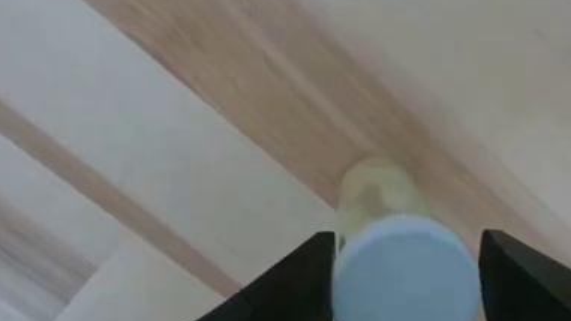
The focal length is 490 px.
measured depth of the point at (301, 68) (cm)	14.4
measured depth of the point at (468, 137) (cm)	14.2
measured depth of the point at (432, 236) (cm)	8.3
